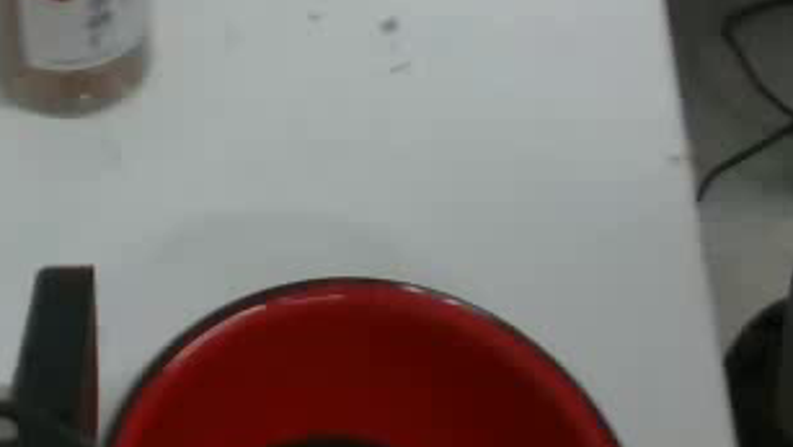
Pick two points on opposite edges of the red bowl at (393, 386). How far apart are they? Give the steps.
Real size ≈ 13.9 cm
Edge pixels: (114, 419), (605, 419)
Size in the image = 605 - 114 = 491 px
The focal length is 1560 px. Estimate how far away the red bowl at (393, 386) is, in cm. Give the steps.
Depth = focal length · real size / size in the image = 1560 · 13.9 / 491 = 44.2 cm
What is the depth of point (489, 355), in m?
0.463
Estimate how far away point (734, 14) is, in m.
1.248
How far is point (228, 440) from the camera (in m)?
0.481
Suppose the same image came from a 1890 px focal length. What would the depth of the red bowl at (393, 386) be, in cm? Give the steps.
Depth = focal length · real size / size in the image = 1890 · 13.9 / 491 = 53.5 cm
